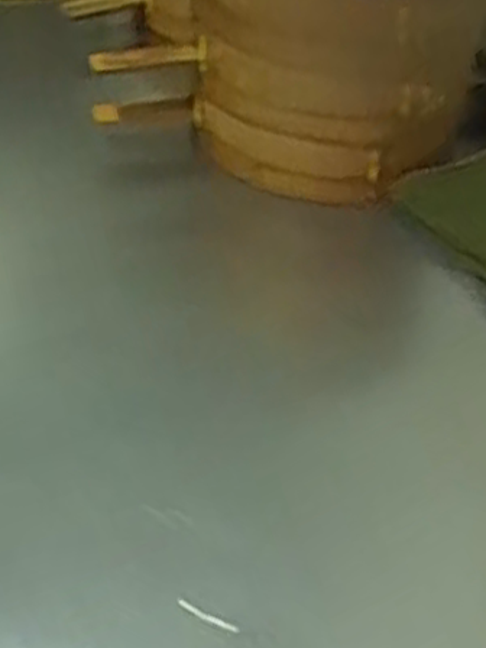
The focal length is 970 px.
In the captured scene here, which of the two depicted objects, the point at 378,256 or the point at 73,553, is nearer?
the point at 73,553

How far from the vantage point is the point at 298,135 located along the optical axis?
0.823 m

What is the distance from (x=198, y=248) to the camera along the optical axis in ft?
3.043

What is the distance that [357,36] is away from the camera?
0.787 metres

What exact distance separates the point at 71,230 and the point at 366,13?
0.330m

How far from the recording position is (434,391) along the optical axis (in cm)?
83.0

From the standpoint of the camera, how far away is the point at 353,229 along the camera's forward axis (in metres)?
0.869

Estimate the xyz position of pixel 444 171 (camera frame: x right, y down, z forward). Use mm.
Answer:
(180, -136, 864)

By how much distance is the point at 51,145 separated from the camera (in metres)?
0.906

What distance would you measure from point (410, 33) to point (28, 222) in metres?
0.387

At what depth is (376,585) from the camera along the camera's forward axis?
82.3cm

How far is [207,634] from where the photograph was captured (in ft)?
1.800

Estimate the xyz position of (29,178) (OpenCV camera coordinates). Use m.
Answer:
(-0.197, -0.134, 0.910)

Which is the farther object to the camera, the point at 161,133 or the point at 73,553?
the point at 161,133

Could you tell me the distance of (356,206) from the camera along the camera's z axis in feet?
2.837

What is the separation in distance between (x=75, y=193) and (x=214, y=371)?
21.0 centimetres

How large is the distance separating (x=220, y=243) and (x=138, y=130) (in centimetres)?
12.7

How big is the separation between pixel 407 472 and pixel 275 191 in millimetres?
276

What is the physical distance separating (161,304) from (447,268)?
0.276 meters

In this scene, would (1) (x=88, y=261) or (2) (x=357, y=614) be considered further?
(1) (x=88, y=261)

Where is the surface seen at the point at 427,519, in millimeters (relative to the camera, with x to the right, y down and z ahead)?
(158, 168, 821)
